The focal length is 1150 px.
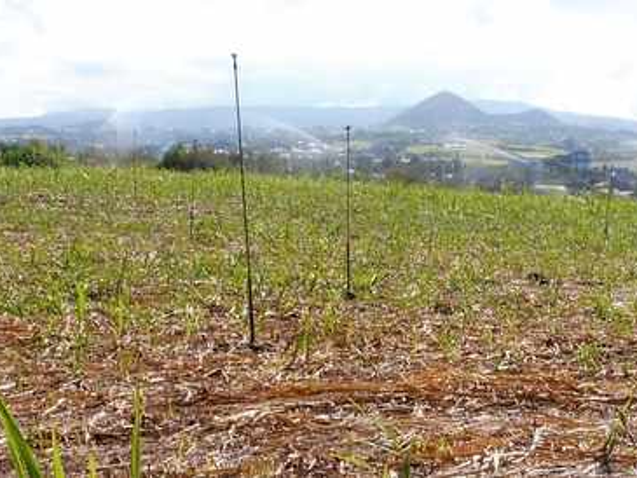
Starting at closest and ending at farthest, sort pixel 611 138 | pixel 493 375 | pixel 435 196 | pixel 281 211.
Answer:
pixel 493 375 < pixel 281 211 < pixel 435 196 < pixel 611 138

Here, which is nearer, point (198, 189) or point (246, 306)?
point (246, 306)

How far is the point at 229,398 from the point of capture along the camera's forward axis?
9.37 ft

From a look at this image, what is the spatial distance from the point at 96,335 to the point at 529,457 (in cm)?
177

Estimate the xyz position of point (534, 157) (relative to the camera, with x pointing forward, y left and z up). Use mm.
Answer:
(23182, -4417, 1657)

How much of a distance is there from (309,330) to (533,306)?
1.23 m

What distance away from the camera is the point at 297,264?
222 inches

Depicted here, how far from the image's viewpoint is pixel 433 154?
59.2 feet

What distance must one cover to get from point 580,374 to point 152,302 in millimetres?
1814

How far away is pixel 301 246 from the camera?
21.0 ft

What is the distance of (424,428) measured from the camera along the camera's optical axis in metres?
2.60

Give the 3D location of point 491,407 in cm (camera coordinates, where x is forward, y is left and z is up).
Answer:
(280, -43, -41)

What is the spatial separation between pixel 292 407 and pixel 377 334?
1.11 meters

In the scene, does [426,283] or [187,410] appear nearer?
[187,410]

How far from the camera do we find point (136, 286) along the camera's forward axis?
15.5 feet

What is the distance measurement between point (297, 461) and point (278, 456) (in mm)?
54

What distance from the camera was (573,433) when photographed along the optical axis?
2527mm

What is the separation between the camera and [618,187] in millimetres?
12284

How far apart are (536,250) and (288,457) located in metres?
4.59

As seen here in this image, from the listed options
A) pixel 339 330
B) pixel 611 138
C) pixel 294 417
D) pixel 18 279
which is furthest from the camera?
pixel 611 138

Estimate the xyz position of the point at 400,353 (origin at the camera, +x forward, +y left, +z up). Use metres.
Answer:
(3.52, -0.25, -0.35)

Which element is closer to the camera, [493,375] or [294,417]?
[294,417]

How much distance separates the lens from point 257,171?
13648 millimetres
